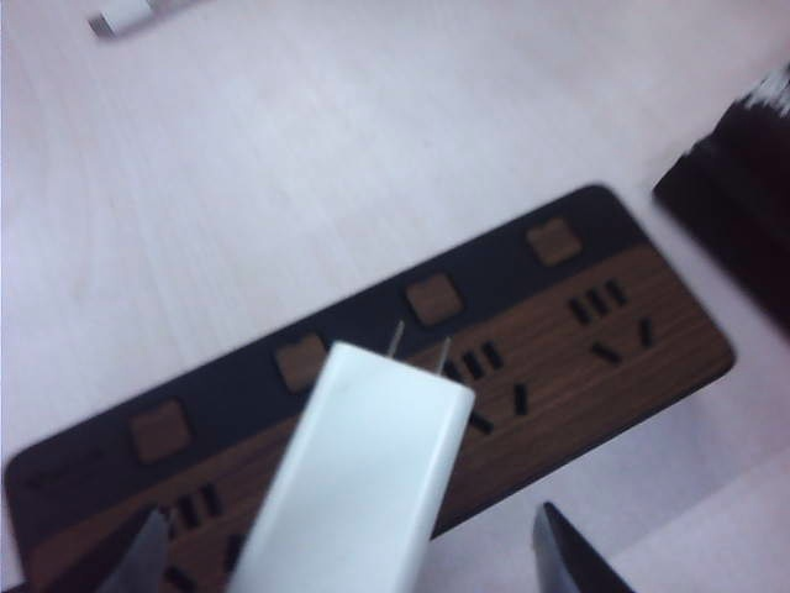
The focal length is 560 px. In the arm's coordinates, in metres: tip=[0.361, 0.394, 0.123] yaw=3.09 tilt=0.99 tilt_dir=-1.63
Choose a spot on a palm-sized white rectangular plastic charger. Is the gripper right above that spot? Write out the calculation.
Palm-sized white rectangular plastic charger: at (343, 524)
Spot straight below the gripper: (352, 516)
Offset right in the picture ≈ -0.002 m
Offset up in the picture ≈ -0.002 m
Picture right, in the arm's axes = (cos(yaw), sin(yaw)) = (cos(3.09), sin(3.09)) = (-0.999, 0.052)
Picture up, in the arm's axes = (-sin(yaw), cos(yaw)) = (-0.052, -0.999)
Move = offset right * picture right + offset up * picture up = -0.002 * (-0.999, 0.052) + (-0.002) * (-0.052, -0.999) = (0.002, 0.002) m
New position = tip + move = (0.361, 0.394) + (0.002, 0.002) = (0.363, 0.396) m
Distance to move = sqrt(0.002^2 + 0.002^2) = 0.003 m
Lined up (within 0.02 m)? 0.003 < 0.02, so yes
